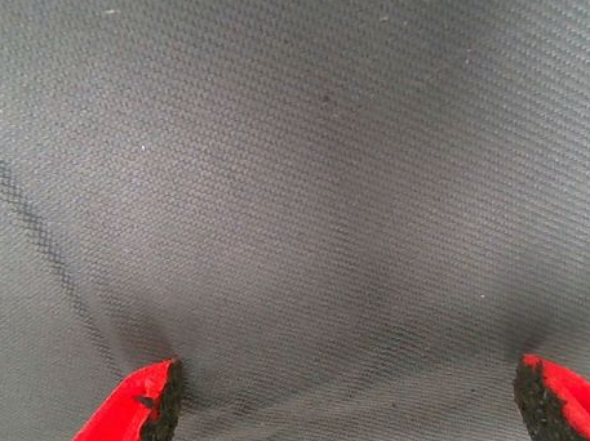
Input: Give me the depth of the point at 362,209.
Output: Around 8.6 cm.
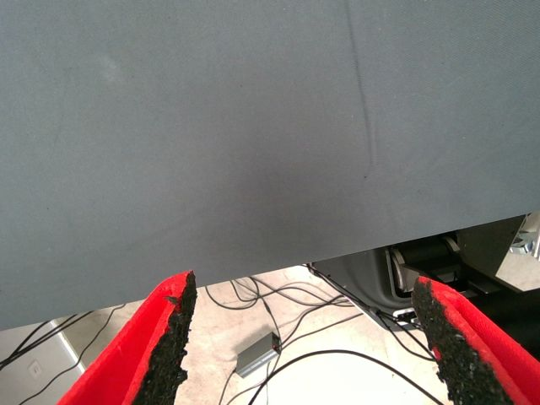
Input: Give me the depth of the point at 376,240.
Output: Around 28.9 cm.
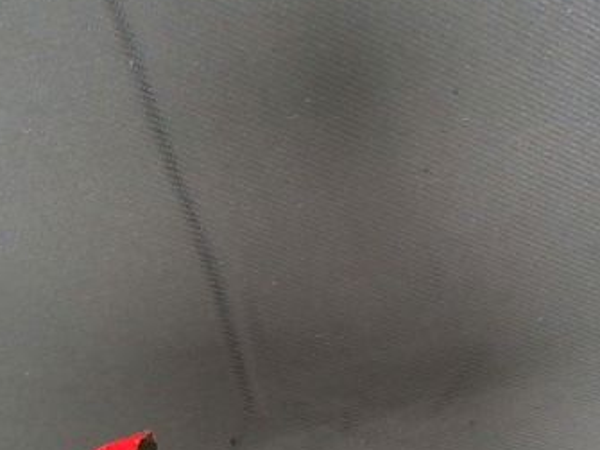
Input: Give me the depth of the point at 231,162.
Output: Around 14.8 cm.
